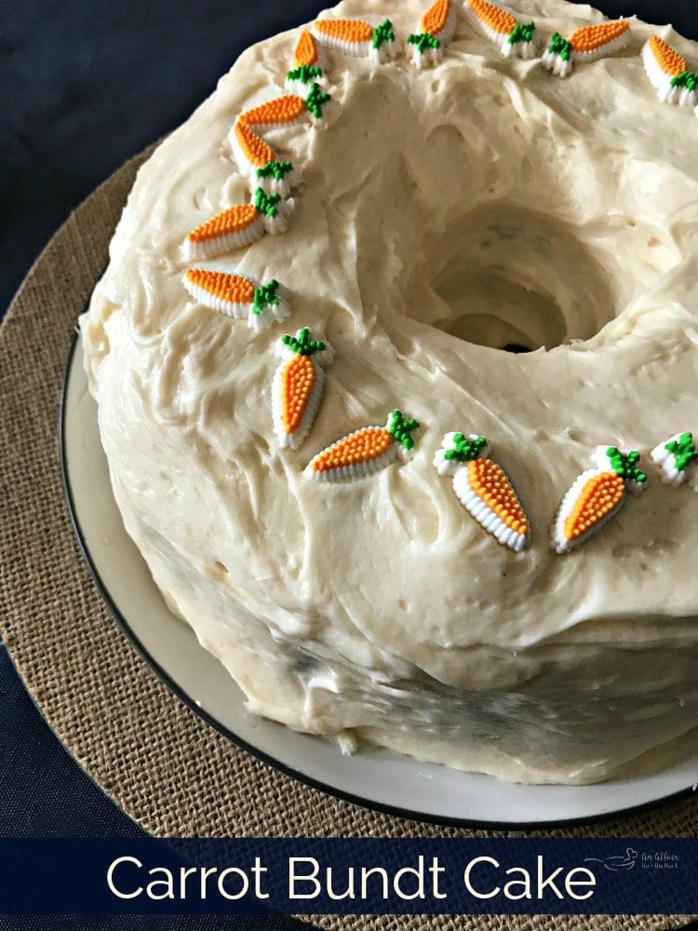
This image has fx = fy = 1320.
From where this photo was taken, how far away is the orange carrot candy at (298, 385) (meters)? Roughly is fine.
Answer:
It's 0.35 m away.
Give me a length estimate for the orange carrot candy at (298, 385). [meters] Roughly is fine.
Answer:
Around 0.03 m long.
